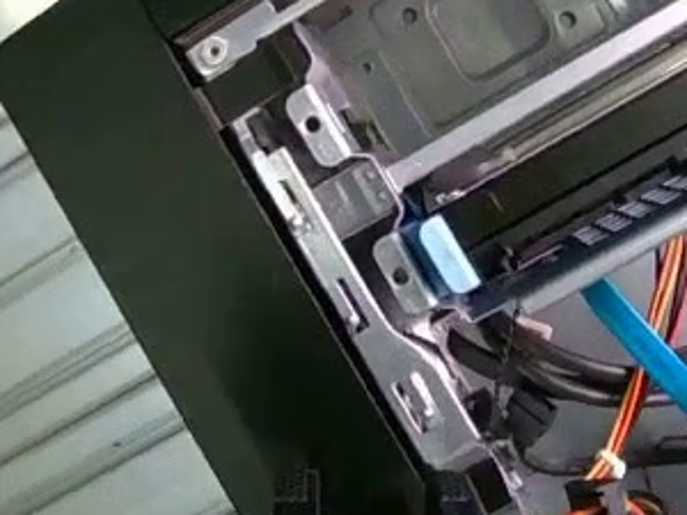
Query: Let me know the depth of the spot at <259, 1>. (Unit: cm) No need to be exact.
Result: Somewhere near 17cm.
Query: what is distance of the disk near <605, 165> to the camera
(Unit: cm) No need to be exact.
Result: It's roughly 19cm from the lens.
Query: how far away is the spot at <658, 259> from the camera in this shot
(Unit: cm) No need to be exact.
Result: 28cm.
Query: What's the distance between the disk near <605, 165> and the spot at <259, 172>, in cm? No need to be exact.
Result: roughly 7cm
